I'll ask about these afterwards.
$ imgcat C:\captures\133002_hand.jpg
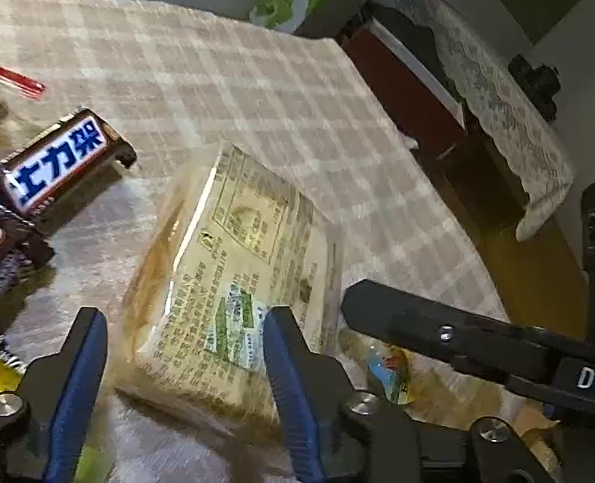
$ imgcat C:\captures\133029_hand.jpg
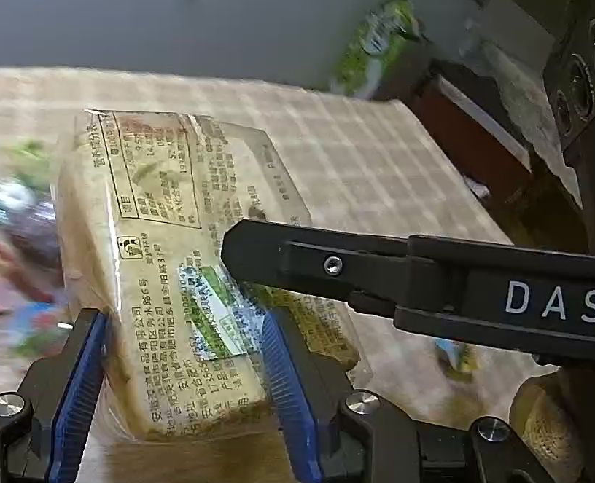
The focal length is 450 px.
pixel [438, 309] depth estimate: 8.1 cm
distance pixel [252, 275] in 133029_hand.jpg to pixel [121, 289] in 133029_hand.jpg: 3.8 cm
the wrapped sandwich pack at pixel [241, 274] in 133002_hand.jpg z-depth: 16.6 cm
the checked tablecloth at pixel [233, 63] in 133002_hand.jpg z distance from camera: 31.0 cm
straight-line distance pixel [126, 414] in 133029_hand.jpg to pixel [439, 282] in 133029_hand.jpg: 8.3 cm
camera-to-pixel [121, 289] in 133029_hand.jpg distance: 11.4 cm
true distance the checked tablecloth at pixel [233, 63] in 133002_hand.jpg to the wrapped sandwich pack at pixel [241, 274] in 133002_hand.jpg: 20.5 cm
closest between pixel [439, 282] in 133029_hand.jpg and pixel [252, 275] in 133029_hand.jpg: pixel [439, 282] in 133029_hand.jpg
